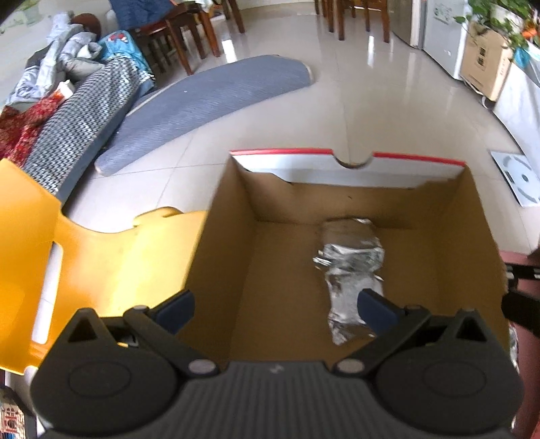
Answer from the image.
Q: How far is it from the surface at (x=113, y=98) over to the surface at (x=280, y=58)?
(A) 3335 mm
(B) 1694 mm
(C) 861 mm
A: (C) 861 mm
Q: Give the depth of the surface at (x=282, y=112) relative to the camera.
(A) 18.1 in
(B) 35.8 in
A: (B) 35.8 in
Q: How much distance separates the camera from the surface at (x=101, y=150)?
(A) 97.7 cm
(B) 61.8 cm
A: (A) 97.7 cm
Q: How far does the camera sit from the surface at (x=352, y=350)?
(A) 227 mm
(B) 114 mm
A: (A) 227 mm
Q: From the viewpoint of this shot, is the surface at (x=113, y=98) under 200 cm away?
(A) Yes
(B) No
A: (A) Yes
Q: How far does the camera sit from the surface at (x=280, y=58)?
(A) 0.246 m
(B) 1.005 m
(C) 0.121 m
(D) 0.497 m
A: (B) 1.005 m
